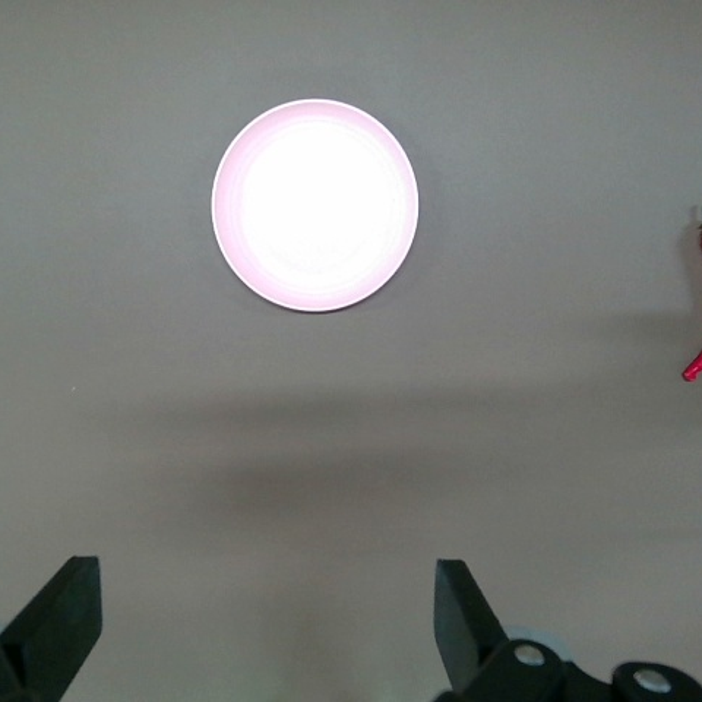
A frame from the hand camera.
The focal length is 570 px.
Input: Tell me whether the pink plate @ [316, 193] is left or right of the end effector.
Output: right
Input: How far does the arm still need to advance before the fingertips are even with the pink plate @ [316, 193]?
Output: 15.9 inches
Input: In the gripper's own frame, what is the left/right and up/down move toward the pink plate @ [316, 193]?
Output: right 0.8 inches and up 7.3 inches
